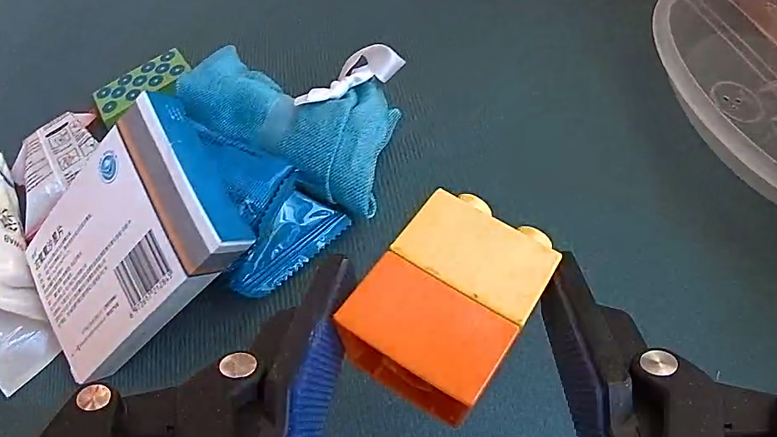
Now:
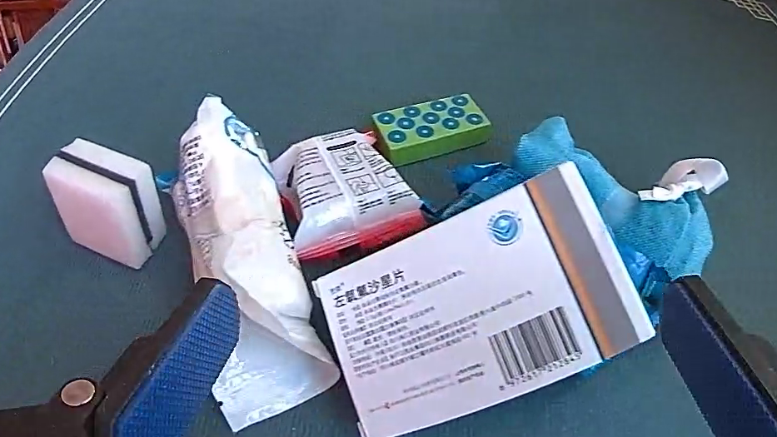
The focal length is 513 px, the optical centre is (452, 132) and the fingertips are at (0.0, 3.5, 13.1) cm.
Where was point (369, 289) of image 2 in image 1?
[48, 248]
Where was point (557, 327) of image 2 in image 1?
[152, 250]
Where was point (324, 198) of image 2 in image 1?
[40, 180]
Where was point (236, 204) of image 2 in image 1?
out of view
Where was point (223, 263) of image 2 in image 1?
out of view
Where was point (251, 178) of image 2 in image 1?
out of view
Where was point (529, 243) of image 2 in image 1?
[124, 176]
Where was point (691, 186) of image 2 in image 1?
[360, 78]
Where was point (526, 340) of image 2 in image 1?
[135, 266]
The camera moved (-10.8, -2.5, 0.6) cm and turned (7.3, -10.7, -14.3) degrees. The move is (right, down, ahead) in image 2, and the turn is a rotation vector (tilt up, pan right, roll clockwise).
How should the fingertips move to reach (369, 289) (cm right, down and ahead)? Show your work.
In image 1: (48, 248)
Lens distortion: too large to triangulate
Depth by eye ≈ 16.8 cm
Right of the camera ≈ -2.8 cm
Down from the camera ≈ 5.4 cm
Offset = (right, down, depth) - fingertips = (-2.8, 5.4, 16.8) - (0.0, 3.5, 13.1) = (-2.8, 1.9, 3.7) cm
Between the fingers? no
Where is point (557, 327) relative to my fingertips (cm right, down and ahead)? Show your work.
In image 1: (152, 250)
Lens distortion: too large to triangulate
Depth by eye ≈ 14.4 cm
Right of the camera ≈ 3.2 cm
Down from the camera ≈ 5.9 cm
Offset = (right, down, depth) - fingertips = (3.2, 5.9, 14.4) - (0.0, 3.5, 13.1) = (3.2, 2.4, 1.3) cm
Between the fingers? no
